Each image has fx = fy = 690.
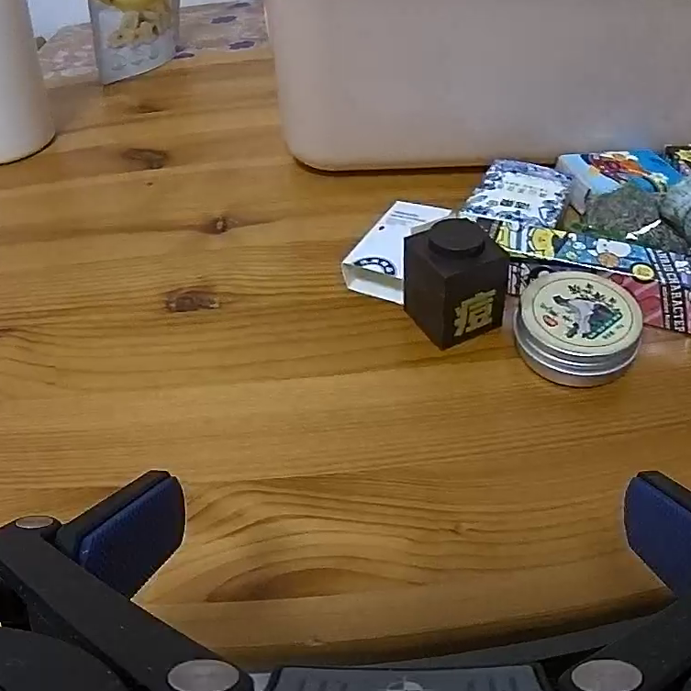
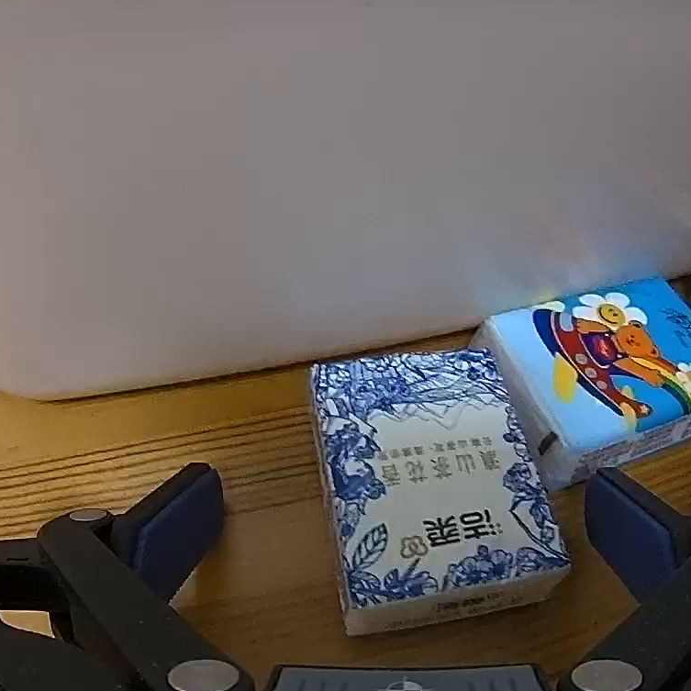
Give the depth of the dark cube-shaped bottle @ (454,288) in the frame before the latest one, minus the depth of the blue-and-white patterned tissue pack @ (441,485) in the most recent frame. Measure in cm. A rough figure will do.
12
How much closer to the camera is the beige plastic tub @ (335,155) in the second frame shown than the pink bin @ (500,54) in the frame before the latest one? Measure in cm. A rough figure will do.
22
